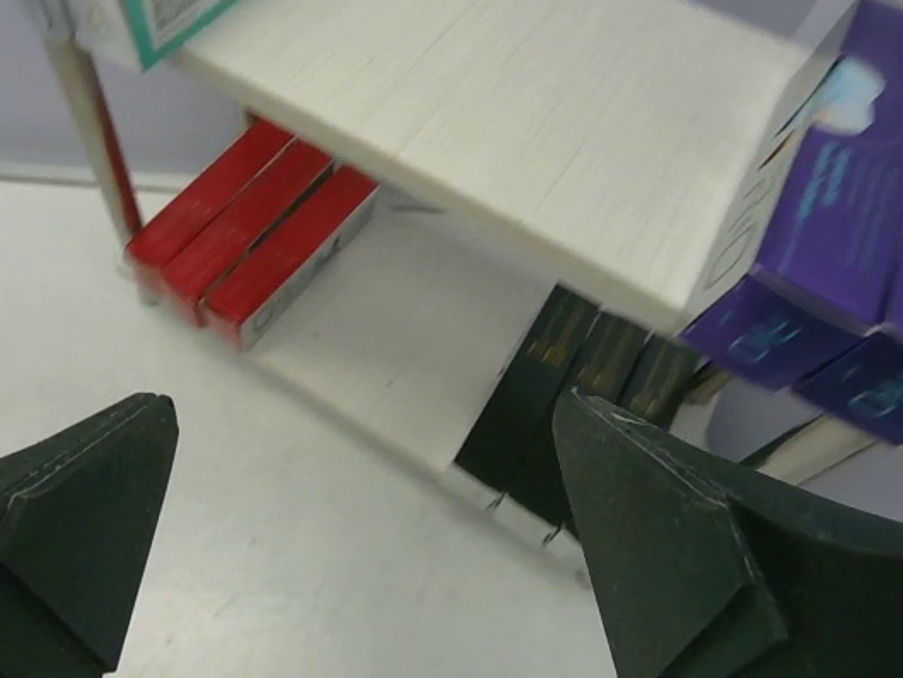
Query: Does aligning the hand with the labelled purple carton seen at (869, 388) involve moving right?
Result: Yes
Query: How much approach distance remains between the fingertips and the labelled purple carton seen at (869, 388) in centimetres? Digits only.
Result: 3.9
